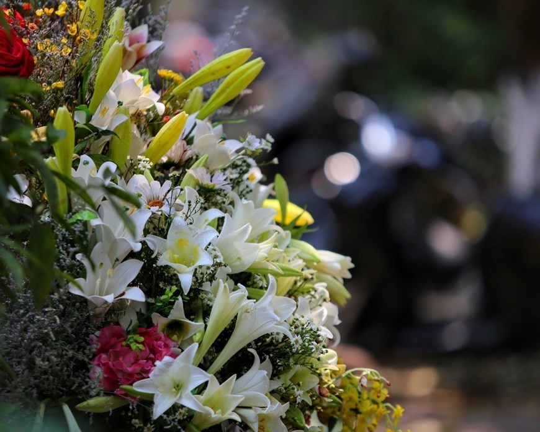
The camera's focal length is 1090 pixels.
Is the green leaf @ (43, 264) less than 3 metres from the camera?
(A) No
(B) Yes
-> B
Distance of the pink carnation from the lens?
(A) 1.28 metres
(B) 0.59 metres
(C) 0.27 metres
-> A
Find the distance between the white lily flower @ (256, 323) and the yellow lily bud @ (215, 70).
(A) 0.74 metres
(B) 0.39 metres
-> B
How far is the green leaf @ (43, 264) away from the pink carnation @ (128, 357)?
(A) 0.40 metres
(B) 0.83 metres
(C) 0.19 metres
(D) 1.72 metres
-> C
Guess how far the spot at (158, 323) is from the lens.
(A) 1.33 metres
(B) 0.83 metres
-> A
